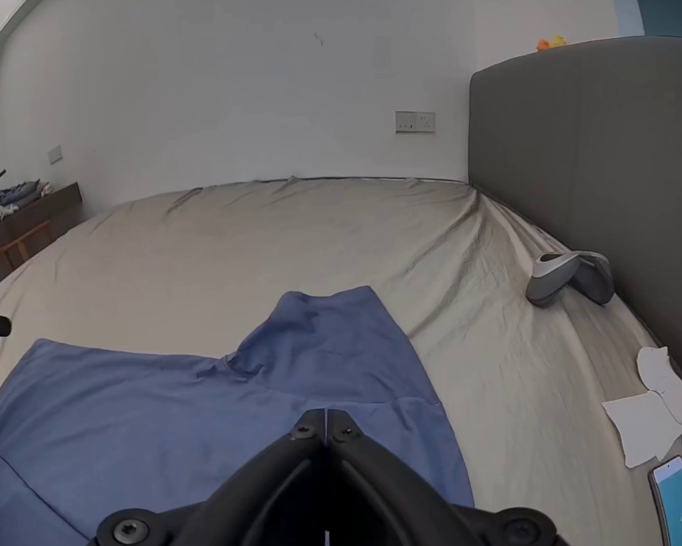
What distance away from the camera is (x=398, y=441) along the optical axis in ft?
0.693

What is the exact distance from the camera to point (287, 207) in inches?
34.17

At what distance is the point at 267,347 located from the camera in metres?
0.331

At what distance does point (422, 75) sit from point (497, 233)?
2.735 ft

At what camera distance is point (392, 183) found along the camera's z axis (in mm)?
1102

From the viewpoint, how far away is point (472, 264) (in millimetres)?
497

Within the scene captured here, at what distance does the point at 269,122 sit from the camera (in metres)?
1.135

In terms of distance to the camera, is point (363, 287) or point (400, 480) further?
point (363, 287)

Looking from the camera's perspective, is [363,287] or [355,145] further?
[355,145]

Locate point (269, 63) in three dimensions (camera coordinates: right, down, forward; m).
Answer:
(-0.294, -0.917, 0.999)

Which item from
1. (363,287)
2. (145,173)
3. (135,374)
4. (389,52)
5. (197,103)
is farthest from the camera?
(145,173)

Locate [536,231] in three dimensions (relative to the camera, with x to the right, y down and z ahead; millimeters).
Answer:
(514, -117, 633)

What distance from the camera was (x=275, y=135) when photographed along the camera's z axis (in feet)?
3.824

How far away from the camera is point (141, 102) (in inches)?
41.04

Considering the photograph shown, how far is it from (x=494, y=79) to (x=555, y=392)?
996 mm

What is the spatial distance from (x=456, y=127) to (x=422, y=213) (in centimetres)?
66.2

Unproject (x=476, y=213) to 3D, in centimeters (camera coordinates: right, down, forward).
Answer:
(39.2, -17.7, 75.7)

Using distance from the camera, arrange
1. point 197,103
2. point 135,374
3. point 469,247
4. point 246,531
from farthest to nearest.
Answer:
point 197,103 → point 469,247 → point 135,374 → point 246,531

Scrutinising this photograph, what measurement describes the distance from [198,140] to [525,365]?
1.467m

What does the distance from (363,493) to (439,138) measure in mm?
1334

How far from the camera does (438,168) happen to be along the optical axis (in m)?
1.203

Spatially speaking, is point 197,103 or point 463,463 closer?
point 463,463

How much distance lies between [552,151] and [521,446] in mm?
670
